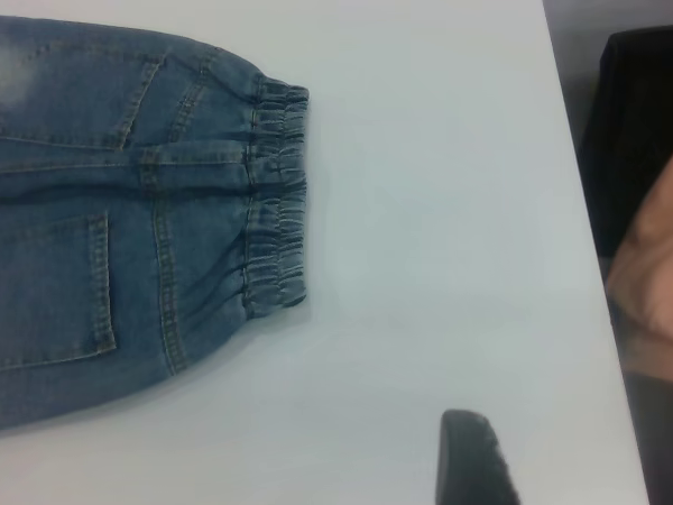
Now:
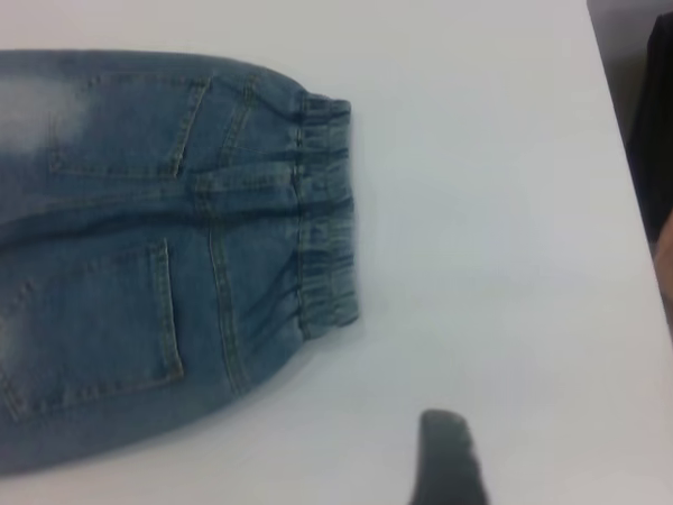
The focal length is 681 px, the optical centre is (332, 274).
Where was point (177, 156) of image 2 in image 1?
[125, 129]
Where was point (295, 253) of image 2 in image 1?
[243, 232]
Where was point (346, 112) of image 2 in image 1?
[303, 99]
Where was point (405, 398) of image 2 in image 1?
[347, 383]
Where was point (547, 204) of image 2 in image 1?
[497, 201]
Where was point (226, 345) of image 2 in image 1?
[164, 320]
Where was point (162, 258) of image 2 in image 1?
[101, 230]
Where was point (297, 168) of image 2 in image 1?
[250, 148]
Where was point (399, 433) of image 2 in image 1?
[340, 417]
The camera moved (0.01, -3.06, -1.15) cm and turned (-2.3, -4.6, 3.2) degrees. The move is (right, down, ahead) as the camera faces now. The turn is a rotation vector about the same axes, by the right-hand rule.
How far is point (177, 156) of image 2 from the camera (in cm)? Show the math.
Same point in image 1: (125, 129)
Lens distortion: small
Without the rotation = (125, 129) rotated by (2.3, 4.6, -3.2) degrees = (173, 114)
Disparity in y = 114 - 156 = -42 px
Pixels from centre = 114 - 274 = -160 px
Depth = (focal length * move down - pixels from centre * move ahead) / disparity = (681 * (-3.06) - (-160) * (-1.15)) / (-42) = (-2083.86 - 184) / (-42) = -2267.86 / (-42) = 54.0 cm
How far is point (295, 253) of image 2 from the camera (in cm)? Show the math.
Same point in image 1: (243, 232)
Lens distortion: small
Without the rotation = (243, 232) rotated by (2.3, 4.6, -3.2) degrees = (295, 208)
Disparity in y = 208 - 253 = -45 px
Pixels from centre = 208 - 274 = -66 px
Depth = (focal length * move down - pixels from centre * move ahead) / disparity = (681 * (-3.06) - (-66) * (-1.15)) / (-45) = (-2083.86 - 75.9) / (-45) = -2159.76 / (-45) = 48.0 cm
